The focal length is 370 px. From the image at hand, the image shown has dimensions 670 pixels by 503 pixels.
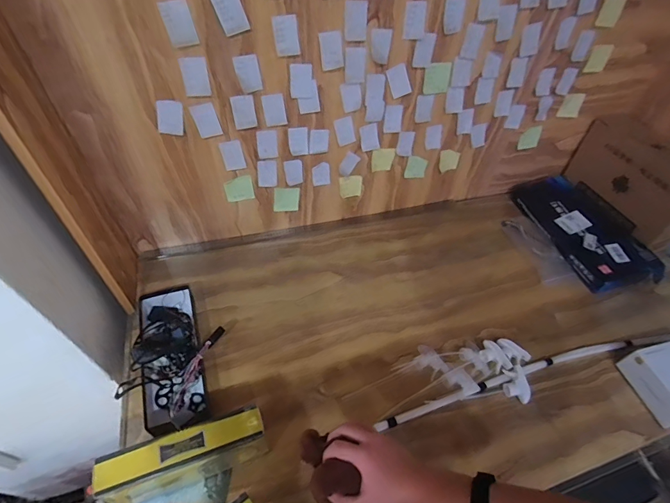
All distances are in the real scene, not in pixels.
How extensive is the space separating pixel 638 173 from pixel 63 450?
6.392 feet

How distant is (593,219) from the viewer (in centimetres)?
123.9

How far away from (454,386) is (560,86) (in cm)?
92.8

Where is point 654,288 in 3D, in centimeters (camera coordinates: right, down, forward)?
(99.5, 11.5, 109.3)

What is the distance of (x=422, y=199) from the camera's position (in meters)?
1.309

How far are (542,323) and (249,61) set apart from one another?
1.027 meters

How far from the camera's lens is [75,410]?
93.5 centimetres

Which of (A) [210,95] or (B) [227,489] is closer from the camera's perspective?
(B) [227,489]

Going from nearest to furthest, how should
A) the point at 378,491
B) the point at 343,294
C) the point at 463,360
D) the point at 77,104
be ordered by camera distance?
the point at 378,491 < the point at 77,104 < the point at 463,360 < the point at 343,294

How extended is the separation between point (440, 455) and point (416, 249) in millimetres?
680

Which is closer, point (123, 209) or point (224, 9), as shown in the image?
point (224, 9)

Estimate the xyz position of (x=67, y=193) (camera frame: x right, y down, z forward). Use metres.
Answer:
(-0.519, -0.113, 0.761)

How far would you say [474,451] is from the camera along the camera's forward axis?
0.808 m

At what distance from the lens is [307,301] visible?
112.0 cm

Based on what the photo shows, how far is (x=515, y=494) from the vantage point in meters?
0.438

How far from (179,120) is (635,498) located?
183.5cm

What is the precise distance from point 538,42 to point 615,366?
888 millimetres

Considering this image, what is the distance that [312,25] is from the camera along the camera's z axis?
80.6 centimetres

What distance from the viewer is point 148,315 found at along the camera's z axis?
3.222 ft

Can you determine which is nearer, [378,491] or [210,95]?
[378,491]

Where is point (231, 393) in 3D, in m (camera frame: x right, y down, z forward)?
(-0.238, 0.329, 0.870)

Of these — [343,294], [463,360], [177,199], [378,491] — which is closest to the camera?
[378,491]

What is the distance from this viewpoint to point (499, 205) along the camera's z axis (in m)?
1.344
